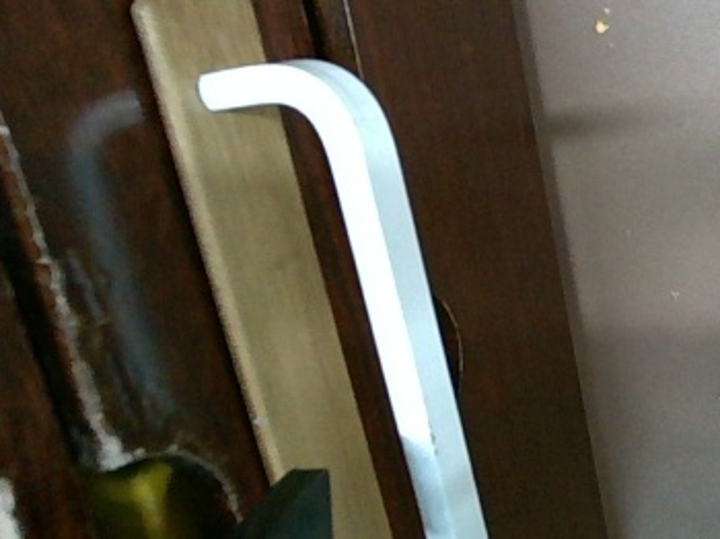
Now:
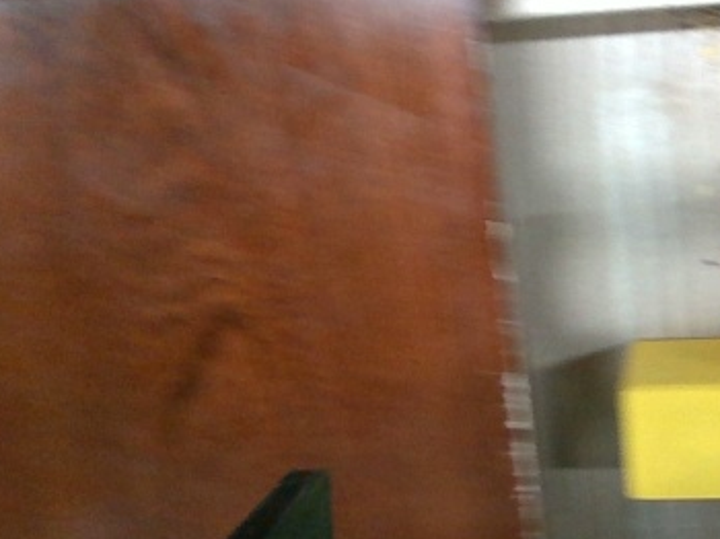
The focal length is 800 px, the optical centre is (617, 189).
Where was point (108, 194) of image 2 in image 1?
out of view
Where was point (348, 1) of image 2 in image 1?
out of view
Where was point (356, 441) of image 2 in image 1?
out of view
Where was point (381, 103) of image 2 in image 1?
out of view
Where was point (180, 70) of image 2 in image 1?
out of view
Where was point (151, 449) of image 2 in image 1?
out of view
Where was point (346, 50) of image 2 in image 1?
out of view
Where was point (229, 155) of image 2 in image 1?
out of view
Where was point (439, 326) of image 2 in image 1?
out of view
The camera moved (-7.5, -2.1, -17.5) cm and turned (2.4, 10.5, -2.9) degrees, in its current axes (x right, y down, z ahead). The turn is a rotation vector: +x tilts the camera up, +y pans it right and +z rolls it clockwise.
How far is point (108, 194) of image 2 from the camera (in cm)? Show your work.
Same point in image 1: out of view, so can't triangulate
Estimated depth ≈ 27.3 cm
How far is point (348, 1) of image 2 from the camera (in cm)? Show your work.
Same point in image 1: out of view, so can't triangulate
Estimated depth ≈ 25.3 cm
